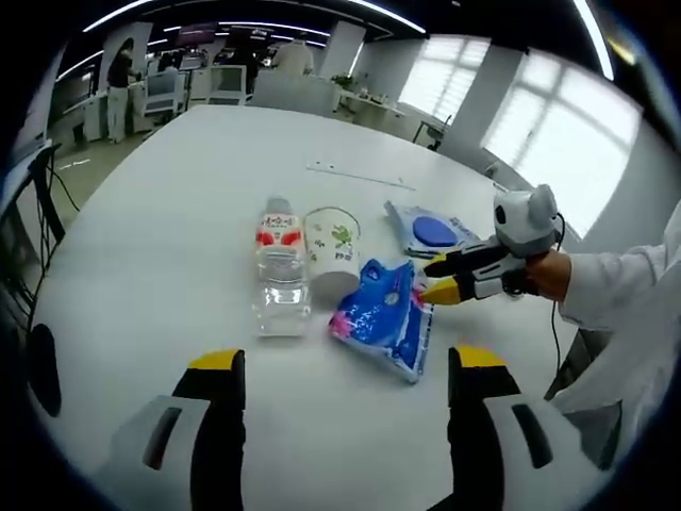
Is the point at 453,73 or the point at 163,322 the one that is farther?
the point at 453,73

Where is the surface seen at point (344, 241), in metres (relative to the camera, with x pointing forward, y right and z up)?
(0.228, -0.002, 0.012)

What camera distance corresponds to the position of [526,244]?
0.18 m

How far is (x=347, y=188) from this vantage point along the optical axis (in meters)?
0.44

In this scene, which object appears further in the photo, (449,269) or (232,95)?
(232,95)

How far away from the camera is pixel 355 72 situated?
4.48 meters

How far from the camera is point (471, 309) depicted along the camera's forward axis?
12.14 inches

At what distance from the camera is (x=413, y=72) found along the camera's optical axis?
3.27 meters

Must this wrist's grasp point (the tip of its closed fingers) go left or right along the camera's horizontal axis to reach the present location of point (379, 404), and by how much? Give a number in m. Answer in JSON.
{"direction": "right", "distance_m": 0.033}

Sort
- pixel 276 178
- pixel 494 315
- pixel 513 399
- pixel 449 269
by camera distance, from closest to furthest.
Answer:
1. pixel 513 399
2. pixel 449 269
3. pixel 494 315
4. pixel 276 178

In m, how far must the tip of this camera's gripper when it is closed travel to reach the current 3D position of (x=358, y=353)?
0.10

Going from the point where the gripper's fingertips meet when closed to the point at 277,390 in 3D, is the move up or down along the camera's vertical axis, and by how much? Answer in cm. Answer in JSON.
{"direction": "down", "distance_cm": 6.6}

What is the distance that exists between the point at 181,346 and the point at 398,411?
21.2cm

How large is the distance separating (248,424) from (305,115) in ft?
3.35

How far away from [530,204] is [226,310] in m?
0.33

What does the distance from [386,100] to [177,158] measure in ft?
12.09

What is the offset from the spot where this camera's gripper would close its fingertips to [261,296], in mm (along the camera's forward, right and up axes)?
(55, -70, 14)

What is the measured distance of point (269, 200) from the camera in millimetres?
272

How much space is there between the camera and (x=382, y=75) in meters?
4.16

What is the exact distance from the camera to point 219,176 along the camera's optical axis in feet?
1.11

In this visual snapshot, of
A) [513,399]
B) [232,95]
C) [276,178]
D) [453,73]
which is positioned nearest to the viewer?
[513,399]

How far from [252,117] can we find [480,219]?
840 millimetres

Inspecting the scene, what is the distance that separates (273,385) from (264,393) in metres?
0.01

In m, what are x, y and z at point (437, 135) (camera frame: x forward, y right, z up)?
(2.581, 1.244, 1.602)

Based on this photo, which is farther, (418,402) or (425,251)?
(425,251)

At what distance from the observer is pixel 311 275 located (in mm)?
212

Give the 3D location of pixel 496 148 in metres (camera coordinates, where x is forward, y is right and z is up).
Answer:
(2.095, 1.850, 1.294)
